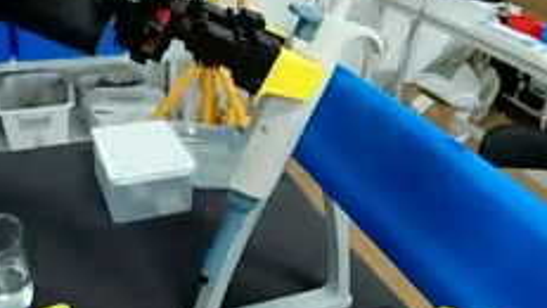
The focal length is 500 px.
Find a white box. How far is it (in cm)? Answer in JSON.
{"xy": [143, 164], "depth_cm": 57.5}
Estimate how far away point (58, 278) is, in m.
0.476
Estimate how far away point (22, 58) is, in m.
1.618
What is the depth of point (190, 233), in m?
0.568
